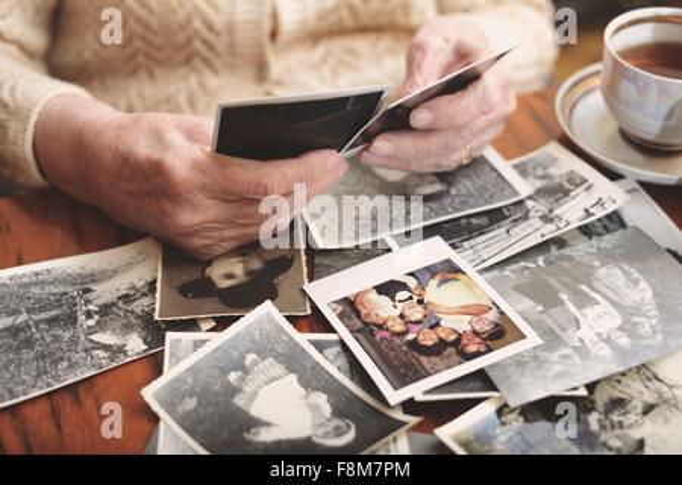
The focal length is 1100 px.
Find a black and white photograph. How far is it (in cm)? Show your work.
Location: (267, 396)
Edges: (146, 387), (416, 420)
Size in pixels = √((416 − 146)² + (420 − 387)²) = 272 px
Actual size ≈ 12.5 cm
Distance = focal length × actual size ÷ size in pixels = 1100 × 12.5 ÷ 272 = 50.6 cm
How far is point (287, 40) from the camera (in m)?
0.70
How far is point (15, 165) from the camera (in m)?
0.62
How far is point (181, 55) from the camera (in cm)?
67.9
